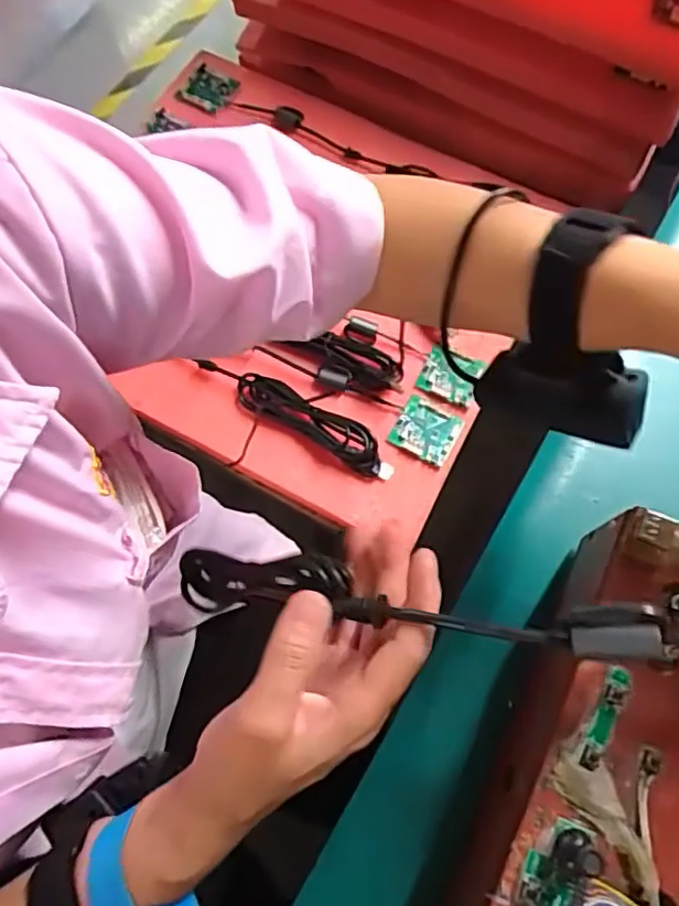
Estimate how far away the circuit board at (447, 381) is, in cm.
66.1
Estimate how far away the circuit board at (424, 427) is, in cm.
64.2
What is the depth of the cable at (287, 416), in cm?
63.8
